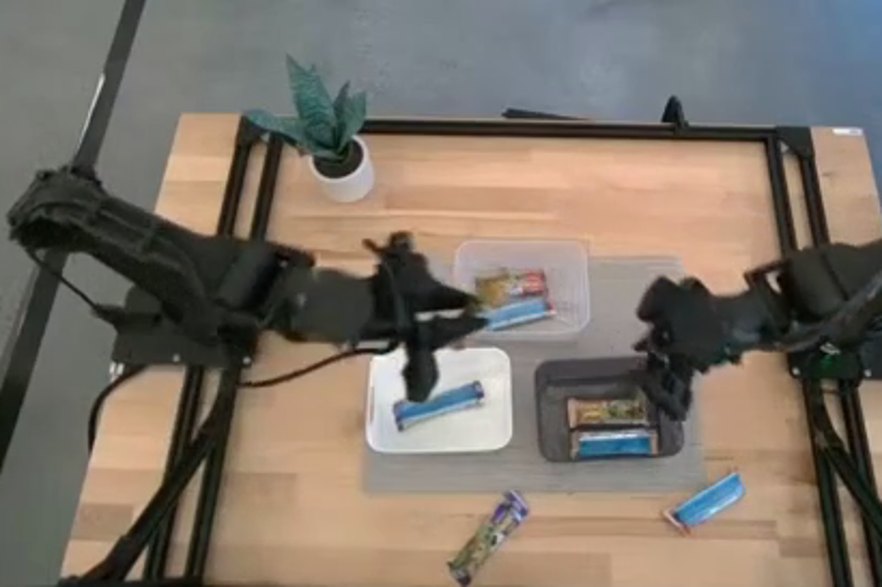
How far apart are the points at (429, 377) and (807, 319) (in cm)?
36.1
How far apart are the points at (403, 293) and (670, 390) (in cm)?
29.5
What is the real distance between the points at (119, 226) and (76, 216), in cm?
4.1
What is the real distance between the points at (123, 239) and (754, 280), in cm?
60.2
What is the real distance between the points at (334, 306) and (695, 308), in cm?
33.3
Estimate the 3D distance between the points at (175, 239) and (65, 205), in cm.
10.7
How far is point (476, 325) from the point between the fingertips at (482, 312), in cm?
2.3
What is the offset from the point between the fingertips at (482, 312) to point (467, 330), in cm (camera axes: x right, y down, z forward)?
-1.5, 1.6, -2.0
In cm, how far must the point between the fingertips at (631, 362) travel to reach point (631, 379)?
3.2
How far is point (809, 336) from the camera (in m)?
0.644
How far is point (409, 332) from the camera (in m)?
0.699
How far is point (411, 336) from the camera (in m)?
0.697
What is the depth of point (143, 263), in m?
0.817
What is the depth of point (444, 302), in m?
0.747
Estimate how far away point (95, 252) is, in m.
0.758
